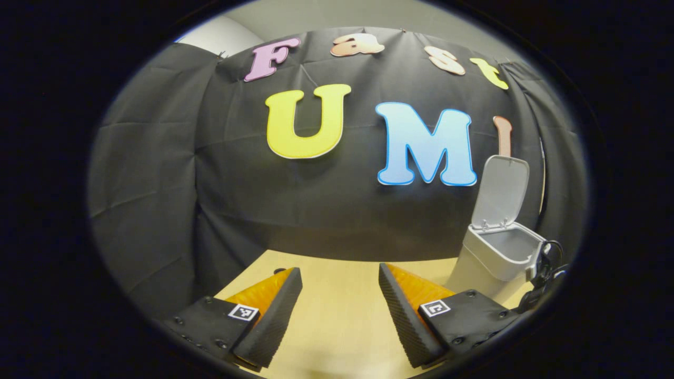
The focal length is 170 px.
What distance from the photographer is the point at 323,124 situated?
20.98 inches

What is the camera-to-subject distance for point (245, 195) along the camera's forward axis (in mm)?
644

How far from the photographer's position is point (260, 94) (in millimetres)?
565

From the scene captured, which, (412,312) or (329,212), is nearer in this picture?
(412,312)

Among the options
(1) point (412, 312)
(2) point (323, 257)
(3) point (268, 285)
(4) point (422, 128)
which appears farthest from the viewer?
(2) point (323, 257)

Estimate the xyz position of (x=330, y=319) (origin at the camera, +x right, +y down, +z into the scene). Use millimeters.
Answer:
(-16, 401, 341)

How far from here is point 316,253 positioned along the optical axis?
64.9cm

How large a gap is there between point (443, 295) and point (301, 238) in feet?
2.043

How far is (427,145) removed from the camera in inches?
19.47

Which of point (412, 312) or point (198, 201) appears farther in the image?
point (198, 201)

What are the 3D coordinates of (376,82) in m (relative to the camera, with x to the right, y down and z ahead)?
(0.154, -0.482, 0.504)

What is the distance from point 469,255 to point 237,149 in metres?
0.890

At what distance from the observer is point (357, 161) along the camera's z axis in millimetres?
554

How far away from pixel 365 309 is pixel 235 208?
68.9 centimetres

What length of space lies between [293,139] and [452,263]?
0.862 meters

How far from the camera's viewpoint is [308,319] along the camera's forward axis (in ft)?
1.109

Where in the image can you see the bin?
[497, 255]

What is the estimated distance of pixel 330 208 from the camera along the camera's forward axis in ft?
1.960
